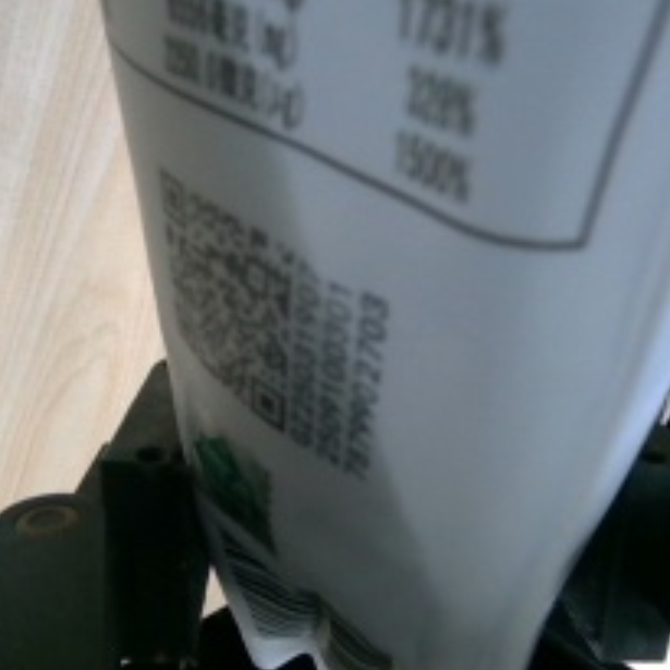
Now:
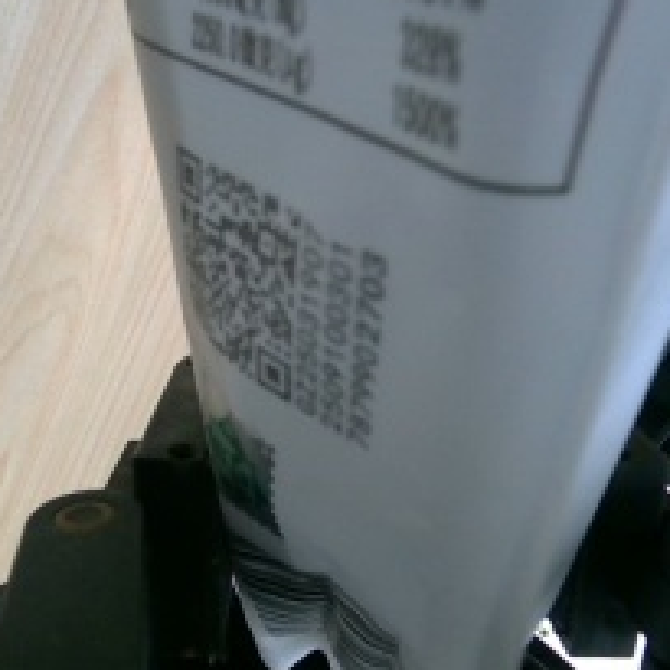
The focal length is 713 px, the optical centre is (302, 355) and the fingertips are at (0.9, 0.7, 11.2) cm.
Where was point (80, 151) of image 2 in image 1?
[109, 196]
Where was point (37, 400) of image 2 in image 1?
[82, 449]
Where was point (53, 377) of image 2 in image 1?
[97, 425]
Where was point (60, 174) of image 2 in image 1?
[91, 220]
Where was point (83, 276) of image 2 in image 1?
[120, 319]
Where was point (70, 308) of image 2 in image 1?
[110, 353]
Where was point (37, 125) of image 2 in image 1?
[65, 173]
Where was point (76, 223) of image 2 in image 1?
[110, 268]
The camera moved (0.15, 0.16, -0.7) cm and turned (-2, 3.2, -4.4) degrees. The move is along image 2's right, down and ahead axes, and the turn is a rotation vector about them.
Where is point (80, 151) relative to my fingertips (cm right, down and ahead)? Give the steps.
In image 1: (109, 196)
Lens distortion: small
Corrected for the turn = (109, 196) rotated by (2, -3.2, 4.4) degrees = (78, 150)
Disparity in x = 78 - 80 = -2 px, too small to triangulate
Depth ~ 22.7 cm
Right of the camera = (x - centre x) * depth / focal length = (80 - 302) * 22.7 / 713 = -7.1 cm
Down from the camera = (y - centre y) * depth / focal length = (151 - 355) * 22.7 / 713 = -6.5 cm
Offset = (right, down, depth) - fingertips = (-7.1, -6.5, 22.7) - (0.9, 0.7, 11.2) = (-8.0, -7.2, 11.5) cm
Between the fingers? no
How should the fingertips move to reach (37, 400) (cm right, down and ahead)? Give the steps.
In image 1: (82, 449)
Lens distortion: small
Corrected for the turn = (82, 449) rotated by (2, -3.2, 4.4) degrees = (33, 406)
Disparity in y = 406 - 400 = 6 px, too small to triangulate
Depth ~ 28.2 cm
Right of the camera = (x - centre x) * depth / focal length = (37 - 302) * 28.2 / 713 = -10.5 cm
Down from the camera = (y - centre y) * depth / focal length = (400 - 355) * 28.2 / 713 = 1.8 cm
Offset = (right, down, depth) - fingertips = (-10.5, 1.8, 28.2) - (0.9, 0.7, 11.2) = (-11.4, 1.1, 17.0) cm
Between the fingers? no
